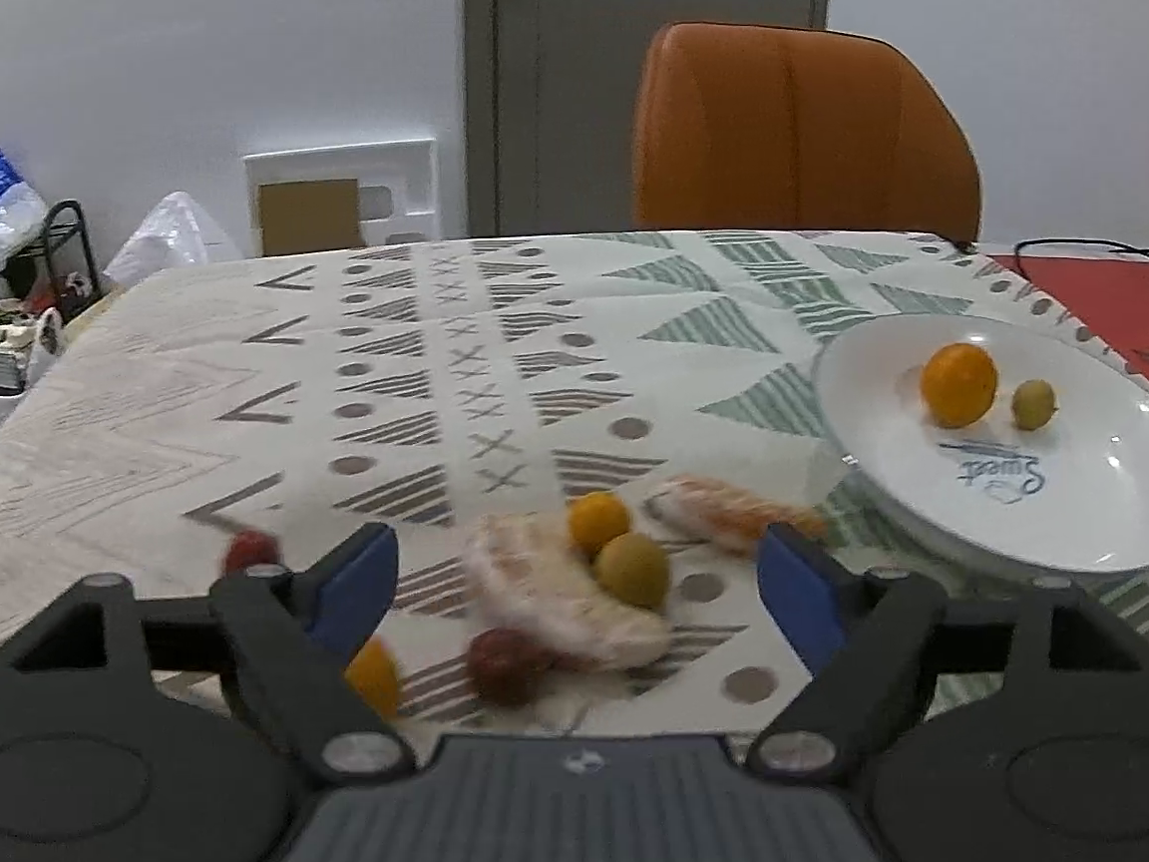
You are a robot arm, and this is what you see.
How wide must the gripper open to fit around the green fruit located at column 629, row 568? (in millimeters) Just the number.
26
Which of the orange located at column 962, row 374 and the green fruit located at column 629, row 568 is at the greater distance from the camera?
orange
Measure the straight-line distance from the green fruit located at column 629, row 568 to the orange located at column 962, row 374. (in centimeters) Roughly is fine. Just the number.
20
